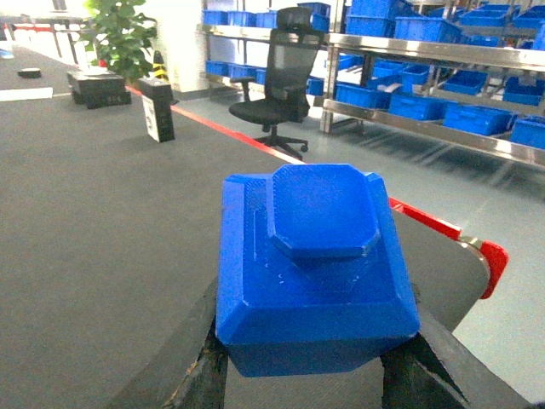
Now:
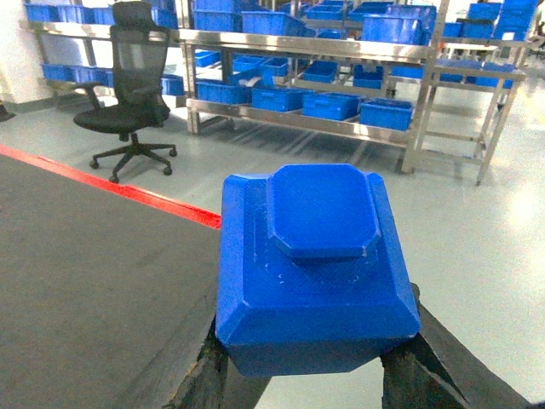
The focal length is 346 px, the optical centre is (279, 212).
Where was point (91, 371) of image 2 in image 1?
hidden
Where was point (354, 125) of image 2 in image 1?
[498, 141]
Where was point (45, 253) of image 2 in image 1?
hidden
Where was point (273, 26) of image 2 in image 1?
[428, 32]
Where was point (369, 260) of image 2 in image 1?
on the gripper
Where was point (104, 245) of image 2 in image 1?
hidden
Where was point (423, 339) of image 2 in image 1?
on the gripper
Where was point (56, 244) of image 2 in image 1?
hidden
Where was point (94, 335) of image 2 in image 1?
hidden
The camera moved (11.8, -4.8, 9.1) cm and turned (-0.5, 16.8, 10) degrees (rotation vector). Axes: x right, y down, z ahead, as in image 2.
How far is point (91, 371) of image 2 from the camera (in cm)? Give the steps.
Match in image 1: hidden, so can't triangulate
Depth ≈ 30.6 cm
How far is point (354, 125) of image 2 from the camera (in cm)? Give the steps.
Match in image 1: (498, 141)
Lens distortion: small
Corrected for the turn = (498, 141) rotated by (0.5, -16.8, -10) degrees = (363, 122)
Shift in x = 363 − 354 = 9 px, too small to triangulate
Depth ≈ 257.7 cm
